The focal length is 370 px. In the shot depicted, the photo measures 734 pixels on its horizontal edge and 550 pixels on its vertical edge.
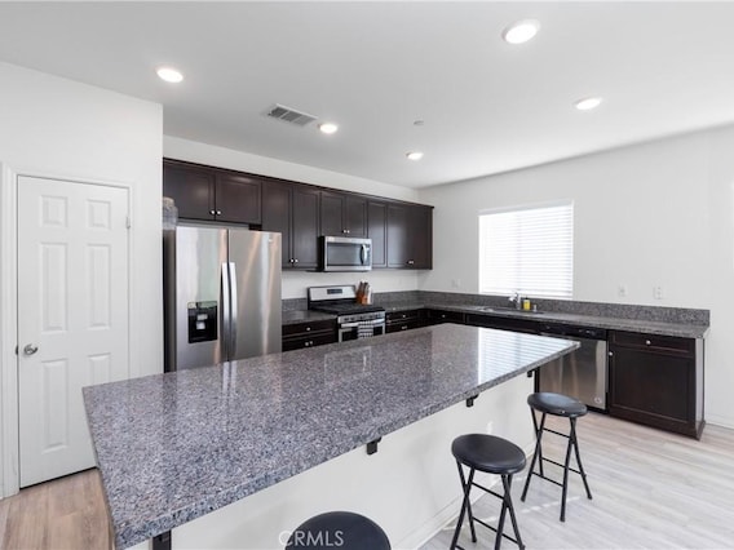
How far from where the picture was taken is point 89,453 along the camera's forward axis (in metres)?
2.48

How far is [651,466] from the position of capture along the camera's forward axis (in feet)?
8.95

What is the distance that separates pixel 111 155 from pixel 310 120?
1485mm

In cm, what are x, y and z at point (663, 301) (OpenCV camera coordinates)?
(286, 26, 372)

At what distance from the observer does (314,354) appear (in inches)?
82.2

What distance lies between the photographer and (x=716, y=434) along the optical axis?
10.7 feet

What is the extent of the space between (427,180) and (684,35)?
3274 mm

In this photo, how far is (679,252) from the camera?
3631 mm

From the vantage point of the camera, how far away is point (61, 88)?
2320 millimetres

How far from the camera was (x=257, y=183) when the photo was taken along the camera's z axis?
3.71 metres

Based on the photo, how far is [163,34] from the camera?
191 centimetres

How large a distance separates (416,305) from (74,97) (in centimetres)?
419

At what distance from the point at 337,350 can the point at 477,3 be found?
189 centimetres

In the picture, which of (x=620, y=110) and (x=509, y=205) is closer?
(x=620, y=110)

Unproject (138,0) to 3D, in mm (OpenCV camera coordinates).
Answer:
(-1052, -1264, 1663)

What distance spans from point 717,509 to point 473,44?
9.91ft

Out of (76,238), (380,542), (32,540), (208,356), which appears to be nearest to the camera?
(380,542)

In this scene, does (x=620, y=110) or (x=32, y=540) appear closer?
(x=32, y=540)

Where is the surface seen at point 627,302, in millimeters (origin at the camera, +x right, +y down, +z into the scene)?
(2669, 286, 3934)

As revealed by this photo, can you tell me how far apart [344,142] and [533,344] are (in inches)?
96.0

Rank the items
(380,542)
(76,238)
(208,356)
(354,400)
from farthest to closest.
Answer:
1. (208,356)
2. (76,238)
3. (354,400)
4. (380,542)

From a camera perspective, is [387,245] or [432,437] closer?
[432,437]

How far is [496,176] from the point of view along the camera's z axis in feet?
16.1
